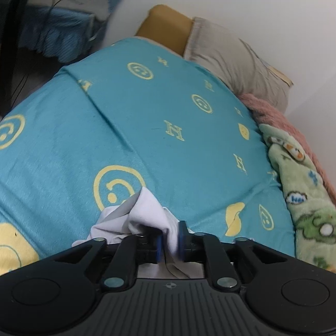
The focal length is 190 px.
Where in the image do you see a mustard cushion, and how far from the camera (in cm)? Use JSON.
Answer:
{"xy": [166, 28], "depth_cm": 75.1}

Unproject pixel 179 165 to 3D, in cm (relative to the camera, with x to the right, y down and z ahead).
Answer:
(1.9, -0.3, 33.0)

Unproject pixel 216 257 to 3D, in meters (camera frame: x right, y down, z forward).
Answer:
(0.021, 0.039, 0.075)

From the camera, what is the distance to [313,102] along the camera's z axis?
0.98 metres

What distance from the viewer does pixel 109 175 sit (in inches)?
9.30

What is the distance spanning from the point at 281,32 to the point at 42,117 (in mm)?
1227

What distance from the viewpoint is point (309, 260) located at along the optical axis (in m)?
0.35

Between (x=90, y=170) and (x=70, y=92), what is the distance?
0.560 ft

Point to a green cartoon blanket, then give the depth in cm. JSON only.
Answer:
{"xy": [306, 201], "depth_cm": 49.5}

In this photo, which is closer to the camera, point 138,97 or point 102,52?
point 138,97

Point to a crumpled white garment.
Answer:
(143, 214)

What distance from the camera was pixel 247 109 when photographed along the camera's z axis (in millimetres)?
840

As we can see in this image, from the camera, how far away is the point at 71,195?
0.19 metres

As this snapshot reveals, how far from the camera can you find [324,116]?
862 millimetres

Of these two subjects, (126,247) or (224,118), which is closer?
(126,247)

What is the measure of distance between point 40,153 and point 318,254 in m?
0.62

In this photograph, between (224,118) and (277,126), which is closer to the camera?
(224,118)

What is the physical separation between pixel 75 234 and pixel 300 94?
143.5 centimetres

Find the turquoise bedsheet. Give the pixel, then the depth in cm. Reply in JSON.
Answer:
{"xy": [131, 124], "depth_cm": 31.8}

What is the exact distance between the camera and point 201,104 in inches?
21.36

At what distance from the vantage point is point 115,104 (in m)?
0.33

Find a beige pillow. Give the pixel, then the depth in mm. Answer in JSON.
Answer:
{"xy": [234, 59], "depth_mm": 771}
